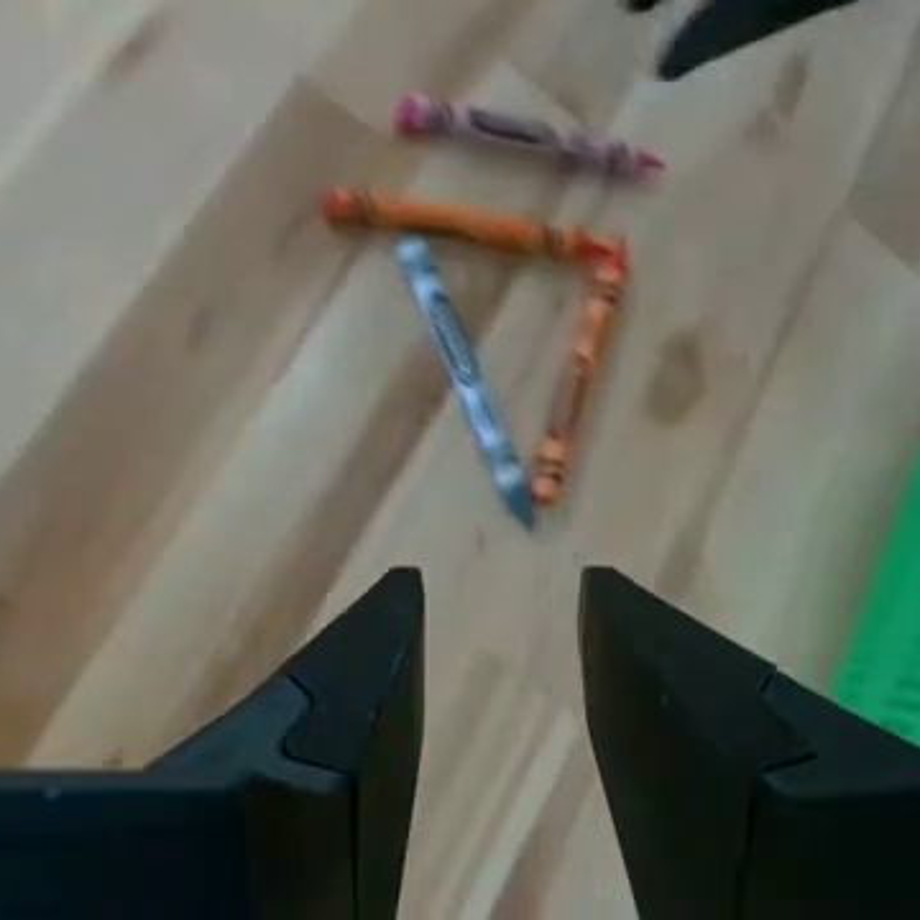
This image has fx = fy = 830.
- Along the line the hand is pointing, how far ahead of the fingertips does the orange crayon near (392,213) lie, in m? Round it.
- 0.16 m
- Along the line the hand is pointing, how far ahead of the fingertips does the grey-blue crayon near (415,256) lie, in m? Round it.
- 0.15 m
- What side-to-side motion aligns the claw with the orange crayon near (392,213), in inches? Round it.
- 1 in left
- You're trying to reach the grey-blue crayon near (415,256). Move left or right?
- Left
